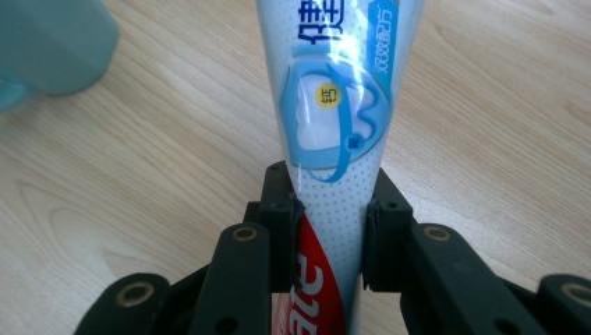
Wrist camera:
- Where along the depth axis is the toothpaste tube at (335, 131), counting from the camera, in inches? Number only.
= 3
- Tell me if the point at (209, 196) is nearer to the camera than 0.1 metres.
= No.
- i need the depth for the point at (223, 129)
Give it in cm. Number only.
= 19
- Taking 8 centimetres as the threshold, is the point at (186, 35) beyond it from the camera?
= Yes.
